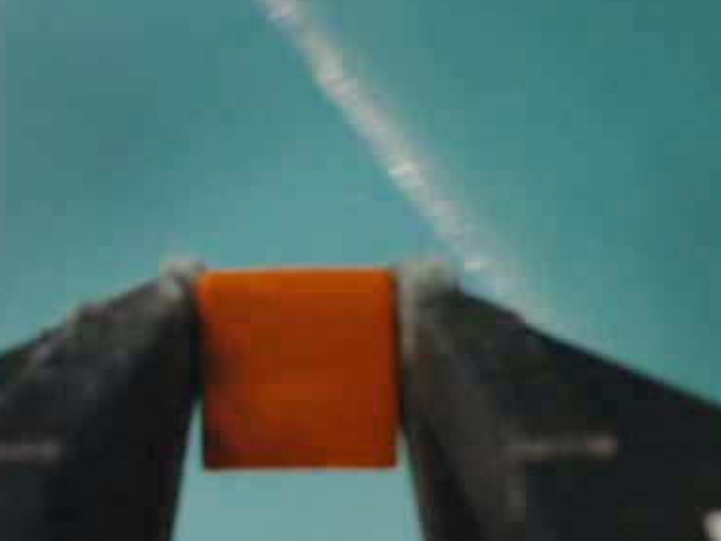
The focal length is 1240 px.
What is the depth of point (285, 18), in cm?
32.9
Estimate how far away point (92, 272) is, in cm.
31.6
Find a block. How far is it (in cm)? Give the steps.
Position in the image: (295, 367)
Edge pixels: (296, 270), (296, 469)
Span in pixels = 469 − 270 = 199 px
True span ≈ 2.4 cm
Depth = focal length × true span / span in pixels = 1240 × 2.4 / 199 = 15.0 cm
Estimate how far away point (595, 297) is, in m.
0.308
